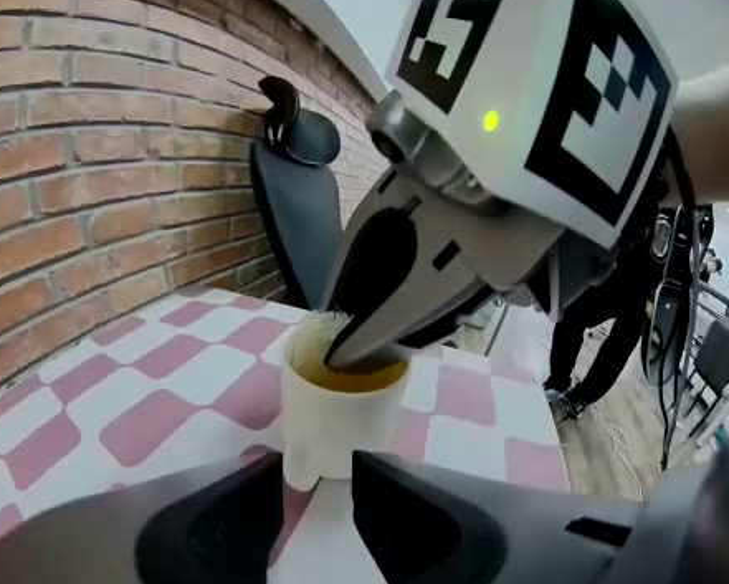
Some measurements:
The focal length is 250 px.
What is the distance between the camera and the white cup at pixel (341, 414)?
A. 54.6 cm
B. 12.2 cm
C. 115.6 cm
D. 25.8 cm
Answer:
B
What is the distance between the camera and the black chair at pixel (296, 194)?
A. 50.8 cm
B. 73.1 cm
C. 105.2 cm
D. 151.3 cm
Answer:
A
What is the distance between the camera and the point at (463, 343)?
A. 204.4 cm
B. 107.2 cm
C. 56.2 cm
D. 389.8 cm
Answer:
A
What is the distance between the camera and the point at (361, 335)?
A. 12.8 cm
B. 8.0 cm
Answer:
A
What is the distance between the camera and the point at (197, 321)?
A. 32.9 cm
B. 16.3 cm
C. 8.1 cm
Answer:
A
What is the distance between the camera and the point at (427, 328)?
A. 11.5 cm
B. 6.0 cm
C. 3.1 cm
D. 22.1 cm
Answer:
A
